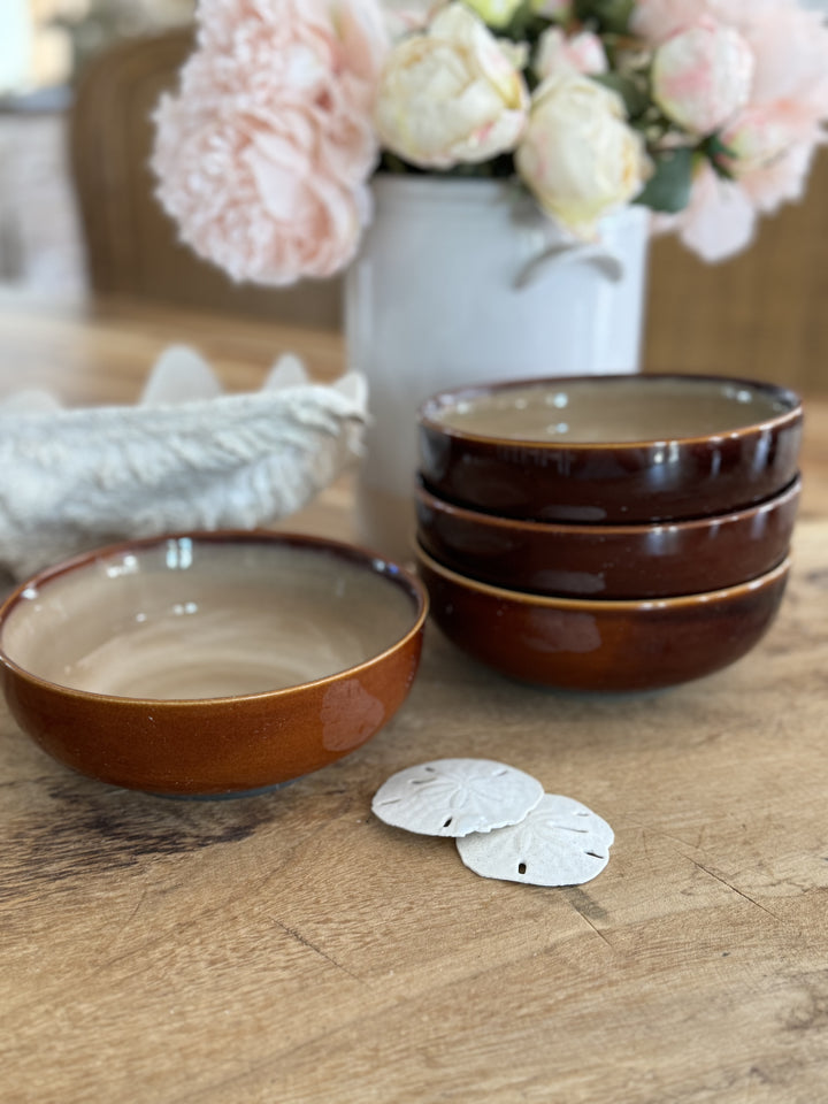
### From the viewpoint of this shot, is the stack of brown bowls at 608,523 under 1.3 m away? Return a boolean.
true

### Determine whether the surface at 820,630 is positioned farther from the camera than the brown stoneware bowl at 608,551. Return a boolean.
true

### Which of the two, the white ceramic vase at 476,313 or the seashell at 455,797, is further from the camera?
white ceramic vase

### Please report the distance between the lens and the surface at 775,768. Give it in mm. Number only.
682

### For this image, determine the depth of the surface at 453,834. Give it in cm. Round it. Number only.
63

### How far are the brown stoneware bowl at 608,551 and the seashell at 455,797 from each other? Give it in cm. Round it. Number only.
12

